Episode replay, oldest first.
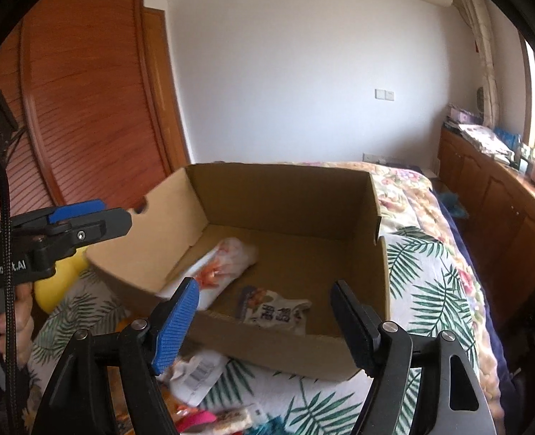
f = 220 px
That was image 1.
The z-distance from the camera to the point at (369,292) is 16.7 cm.
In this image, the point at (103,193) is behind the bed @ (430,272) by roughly 52.4 cm.
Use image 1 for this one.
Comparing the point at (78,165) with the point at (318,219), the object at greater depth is the point at (78,165).
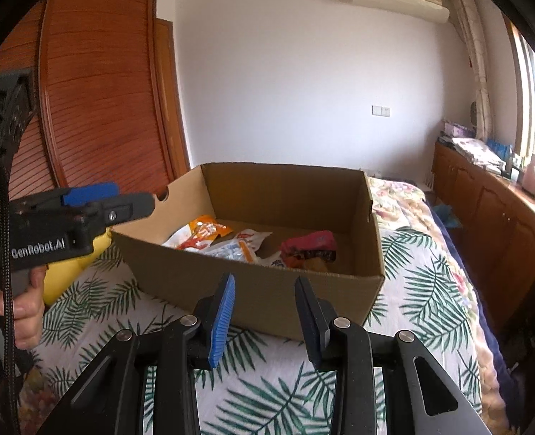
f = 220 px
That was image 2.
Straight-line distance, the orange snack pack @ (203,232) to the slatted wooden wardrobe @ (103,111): 87.6 cm.
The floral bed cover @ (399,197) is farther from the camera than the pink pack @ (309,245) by 72.9 cm.
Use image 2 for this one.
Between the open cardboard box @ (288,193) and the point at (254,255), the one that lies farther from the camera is the open cardboard box @ (288,193).
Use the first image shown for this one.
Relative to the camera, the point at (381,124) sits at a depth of 160.6 cm.
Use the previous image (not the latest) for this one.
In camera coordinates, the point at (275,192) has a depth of 33.4 cm.
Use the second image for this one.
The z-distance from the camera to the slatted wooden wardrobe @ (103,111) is 69.8 cm.
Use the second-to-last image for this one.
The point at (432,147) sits 153.8 cm from the camera.
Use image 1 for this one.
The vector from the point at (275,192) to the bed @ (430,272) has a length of 27.7 cm.
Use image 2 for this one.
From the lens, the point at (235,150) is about 213.8 cm away.
